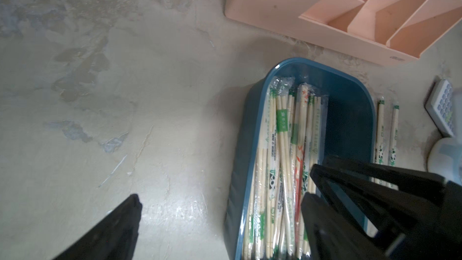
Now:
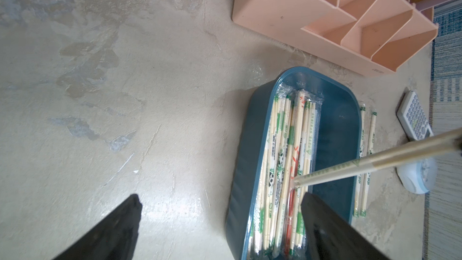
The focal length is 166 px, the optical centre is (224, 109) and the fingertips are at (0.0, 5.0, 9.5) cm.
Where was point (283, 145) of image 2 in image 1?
[286, 144]
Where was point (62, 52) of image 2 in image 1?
[56, 59]
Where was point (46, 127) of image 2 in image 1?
[42, 131]
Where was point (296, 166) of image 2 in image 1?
[300, 167]
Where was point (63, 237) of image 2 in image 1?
[61, 237]
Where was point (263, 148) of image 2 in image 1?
[257, 147]
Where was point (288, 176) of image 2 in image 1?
[293, 178]
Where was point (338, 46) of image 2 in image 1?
[345, 32]
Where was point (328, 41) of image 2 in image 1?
[332, 29]
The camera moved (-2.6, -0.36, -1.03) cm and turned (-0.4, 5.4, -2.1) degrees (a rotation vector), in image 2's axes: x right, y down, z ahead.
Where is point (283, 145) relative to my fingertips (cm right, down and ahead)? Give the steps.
Same point in image 1: (286, 144)
Lens distortion: small
With the camera's turn undone = (286, 144) rotated by (0.4, -5.4, 2.1) degrees = (267, 144)
Shift in x = 267 - 283 = -16 px
Pixels from centre = 267 - 224 = 43 px
Depth = (focal length * move right - pixels from centre * move ahead) / shift = (166 * (-2.6) - 43 * (-1.03)) / (-16) = (-431.6 - (-44.29)) / (-16) = -387.31 / (-16) = 24.2 cm
Right of the camera ≈ 8.6 cm
Down from the camera ≈ 4.9 cm
From the fingertips = (right, down, depth) - fingertips = (8.6, 4.9, 24.2) - (0.0, 5.0, 9.5) = (8.6, -0.1, 14.7) cm
Is that point where the fingertips would close? no
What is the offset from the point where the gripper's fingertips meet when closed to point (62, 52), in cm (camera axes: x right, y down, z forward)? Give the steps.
Same point in image 1: (56, 59)
Lens distortion: small
With the camera's turn undone = (56, 59) rotated by (0.4, -5.4, 2.1) degrees = (23, 45)
Shift in x = 23 - 62 = -39 px
Pixels from centre = 23 - 224 = -201 px
Depth = (focal length * move right - pixels from centre * move ahead) / shift = (166 * (-2.6) - (-201) * (-1.03)) / (-39) = (-431.6 - 207.03) / (-39) = -638.63 / (-39) = 16.4 cm
Right of the camera ≈ -16.1 cm
Down from the camera ≈ -5.3 cm
From the fingertips = (right, down, depth) - fingertips = (-16.1, -5.3, 16.4) - (0.0, 5.0, 9.5) = (-16.1, -10.3, 6.9) cm
Is that point where the fingertips would close? no
